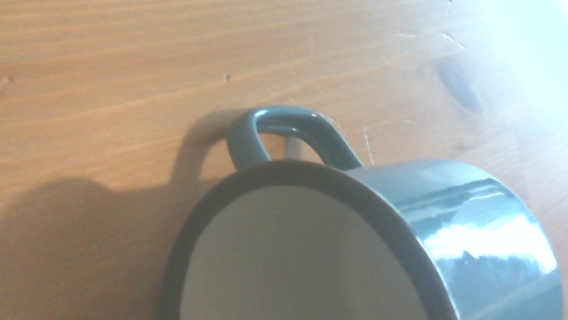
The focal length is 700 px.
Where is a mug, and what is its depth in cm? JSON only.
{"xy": [346, 261], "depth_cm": 15.8}
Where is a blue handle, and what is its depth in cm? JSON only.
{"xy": [307, 125], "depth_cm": 23.5}
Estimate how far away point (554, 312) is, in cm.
19.0
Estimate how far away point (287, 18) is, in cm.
24.5
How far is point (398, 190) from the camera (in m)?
0.165
